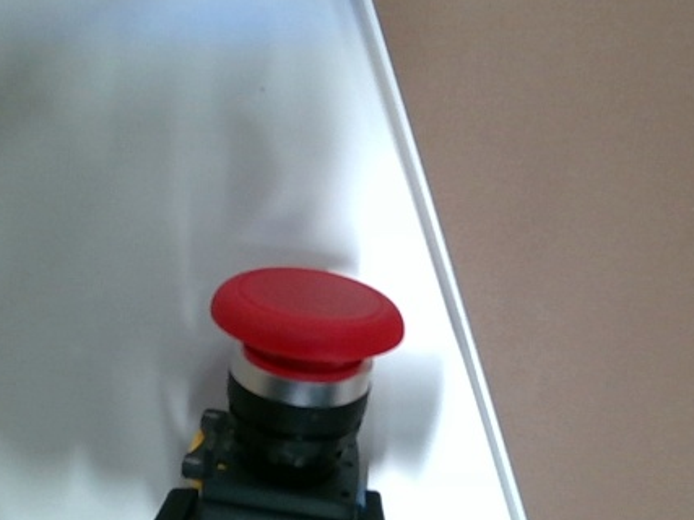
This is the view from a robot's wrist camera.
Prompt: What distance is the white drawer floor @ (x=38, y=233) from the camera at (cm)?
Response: 16.3

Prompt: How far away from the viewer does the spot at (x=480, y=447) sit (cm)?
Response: 18.7

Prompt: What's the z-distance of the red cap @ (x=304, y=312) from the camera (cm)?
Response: 12.7

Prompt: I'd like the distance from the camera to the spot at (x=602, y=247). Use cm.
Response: 18.9

